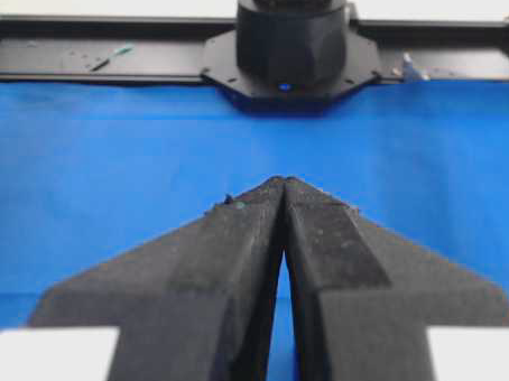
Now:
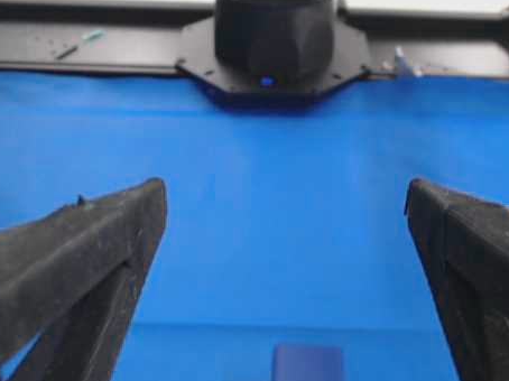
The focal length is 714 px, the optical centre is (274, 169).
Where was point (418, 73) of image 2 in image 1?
[426, 77]
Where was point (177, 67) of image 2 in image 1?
[202, 76]
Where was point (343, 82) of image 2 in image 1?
[355, 86]
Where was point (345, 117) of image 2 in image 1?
[358, 118]
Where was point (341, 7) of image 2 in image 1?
[353, 18]
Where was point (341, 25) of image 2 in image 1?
[353, 34]
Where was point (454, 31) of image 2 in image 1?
[460, 39]
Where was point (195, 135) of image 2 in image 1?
[220, 136]
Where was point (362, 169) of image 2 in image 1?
[374, 165]
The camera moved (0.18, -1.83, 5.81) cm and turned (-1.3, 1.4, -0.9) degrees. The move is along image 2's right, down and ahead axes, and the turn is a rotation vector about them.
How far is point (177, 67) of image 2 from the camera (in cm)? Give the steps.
In image 1: (202, 76)
Lens distortion: small
Without the rotation = (202, 76) rotated by (1.3, -1.4, 0.9) degrees = (186, 58)
Parallax in x = 186 - 177 = 9 px, too small to triangulate
Depth by eye: about 71.7 cm
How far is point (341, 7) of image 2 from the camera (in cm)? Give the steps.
In image 1: (353, 18)
Lens distortion: small
Without the rotation = (353, 18) rotated by (1.3, -1.4, 0.9) degrees = (338, 3)
Parallax in y = 3 - 7 = -4 px, too small to triangulate
Depth by eye: about 86.3 cm
